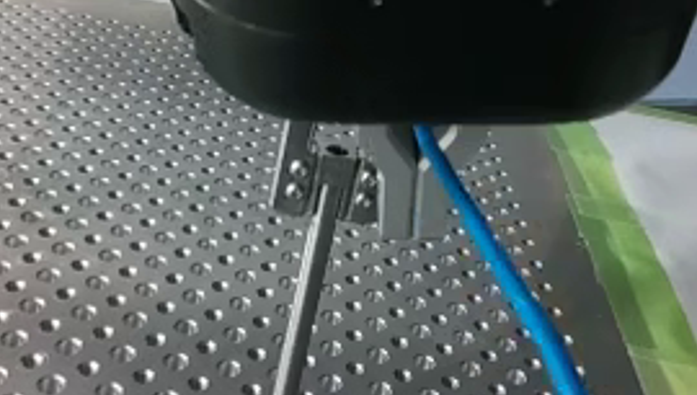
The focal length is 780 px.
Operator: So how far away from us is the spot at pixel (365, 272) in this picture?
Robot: 15.0 inches.
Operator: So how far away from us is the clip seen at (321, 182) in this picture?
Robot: 8.3 inches.
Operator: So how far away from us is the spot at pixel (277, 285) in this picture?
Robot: 14.0 inches.
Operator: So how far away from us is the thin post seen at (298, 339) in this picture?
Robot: 9.5 inches.
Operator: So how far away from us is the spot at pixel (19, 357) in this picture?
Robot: 11.4 inches.
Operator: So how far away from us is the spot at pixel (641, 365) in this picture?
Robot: 14.1 inches.
